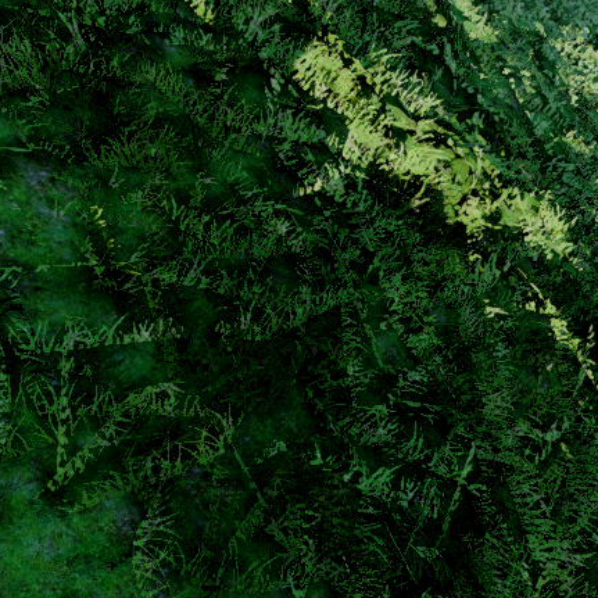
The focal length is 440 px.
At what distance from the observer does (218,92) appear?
4.59m

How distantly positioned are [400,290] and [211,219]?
77.3 inches

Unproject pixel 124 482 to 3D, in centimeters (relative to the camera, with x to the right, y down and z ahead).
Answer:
(-111, 118, 293)

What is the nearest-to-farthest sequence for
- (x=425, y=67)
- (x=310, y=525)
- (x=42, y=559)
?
(x=42, y=559)
(x=310, y=525)
(x=425, y=67)

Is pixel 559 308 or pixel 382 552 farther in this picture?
pixel 559 308

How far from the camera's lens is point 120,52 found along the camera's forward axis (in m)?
4.45

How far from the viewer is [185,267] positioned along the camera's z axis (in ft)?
12.3

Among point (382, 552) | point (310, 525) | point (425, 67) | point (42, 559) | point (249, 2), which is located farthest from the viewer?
point (425, 67)

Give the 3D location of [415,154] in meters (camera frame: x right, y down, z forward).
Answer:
(1.48, -1.80, 5.49)

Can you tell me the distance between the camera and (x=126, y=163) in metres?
3.93

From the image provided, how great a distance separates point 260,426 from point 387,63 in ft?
18.4

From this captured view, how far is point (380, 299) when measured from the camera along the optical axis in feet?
14.7

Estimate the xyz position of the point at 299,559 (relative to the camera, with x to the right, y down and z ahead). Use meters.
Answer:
(0.01, 1.85, 3.14)

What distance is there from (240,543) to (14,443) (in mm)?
1552

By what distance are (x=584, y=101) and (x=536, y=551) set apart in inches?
375

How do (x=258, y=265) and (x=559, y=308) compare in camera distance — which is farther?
(x=559, y=308)

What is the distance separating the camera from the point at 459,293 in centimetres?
491

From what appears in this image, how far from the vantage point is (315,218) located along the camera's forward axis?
4.58m

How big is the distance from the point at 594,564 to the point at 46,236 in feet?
18.8

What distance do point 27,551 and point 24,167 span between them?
2673mm

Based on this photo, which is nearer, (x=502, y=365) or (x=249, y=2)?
(x=502, y=365)

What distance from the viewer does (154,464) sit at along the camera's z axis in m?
2.92

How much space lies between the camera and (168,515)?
2946mm
